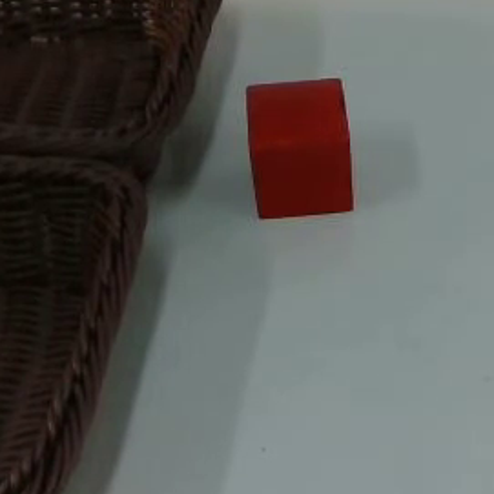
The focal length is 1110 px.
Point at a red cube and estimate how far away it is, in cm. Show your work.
Pixel: (299, 148)
Edges: (295, 83), (305, 215)
Size in the image = √((305 - 295)² + (215 - 83)²) = 132 px
True size ≈ 6.7 cm
Distance from the camera = focal length · true size / size in the image = 1110 · 6.7 / 132 = 56.3 cm
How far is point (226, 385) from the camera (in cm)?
50.4
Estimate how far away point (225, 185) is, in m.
0.593
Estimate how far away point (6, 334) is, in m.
0.514
